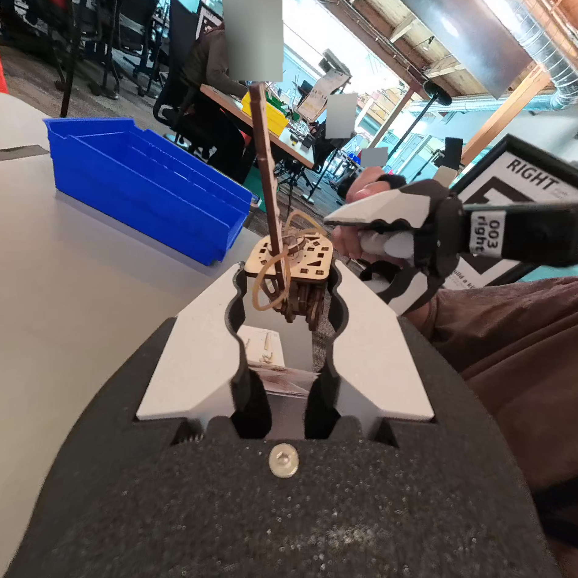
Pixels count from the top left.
- Verify: the blue bin at (146, 186) has smaller depth from the camera than the grey table at (89, 297).
- no
- distance camera point (156, 71)
- approximately 336.0 cm
- Estimate the camera's range to the long dark wooden strip at (265, 173).
- approximately 8.7 cm
- Estimate, in the real 3D scene, the distance from point (387, 431) to the blue bin at (146, 186).
- approximately 43.7 cm
- Between the long dark wooden strip at (265, 173) and the grey table at (89, 297), how far is it?
- approximately 32.5 cm
